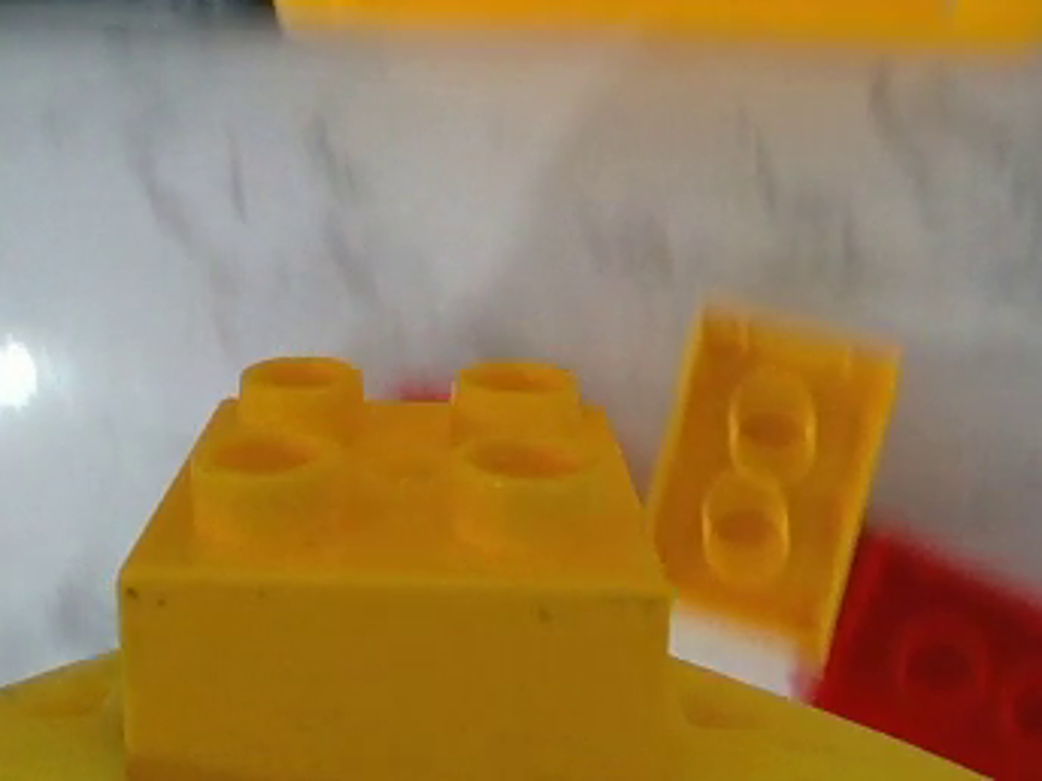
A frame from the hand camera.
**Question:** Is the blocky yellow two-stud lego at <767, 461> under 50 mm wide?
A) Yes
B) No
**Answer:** A

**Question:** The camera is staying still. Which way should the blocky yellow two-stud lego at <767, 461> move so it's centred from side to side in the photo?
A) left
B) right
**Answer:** A

